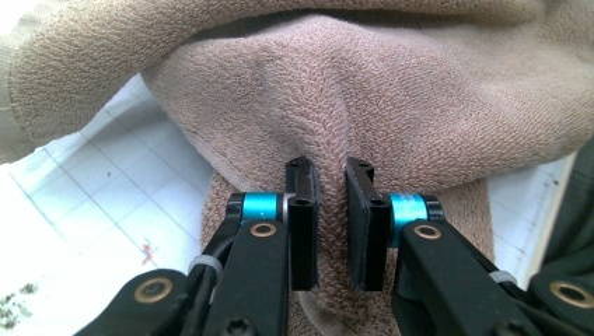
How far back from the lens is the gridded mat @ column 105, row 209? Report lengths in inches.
Around 6.1 inches.

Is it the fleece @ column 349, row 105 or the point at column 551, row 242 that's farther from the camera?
The point at column 551, row 242.

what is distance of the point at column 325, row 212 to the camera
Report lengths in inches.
Around 3.9 inches.

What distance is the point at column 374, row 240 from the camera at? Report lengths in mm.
Around 79 millimeters.

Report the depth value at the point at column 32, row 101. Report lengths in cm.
Around 12.0 centimeters.

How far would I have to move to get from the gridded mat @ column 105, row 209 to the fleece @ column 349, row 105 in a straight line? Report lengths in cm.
Around 13.2 centimeters.

